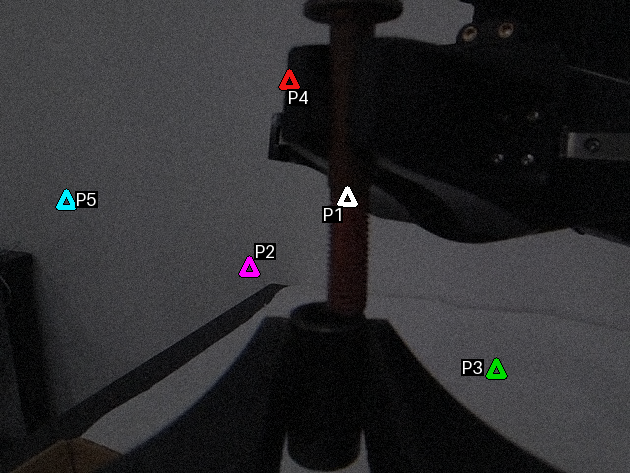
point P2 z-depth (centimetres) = 97.1
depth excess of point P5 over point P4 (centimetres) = 106.8
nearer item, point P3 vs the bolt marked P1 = bolt marked P1
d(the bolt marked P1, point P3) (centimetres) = 59.3
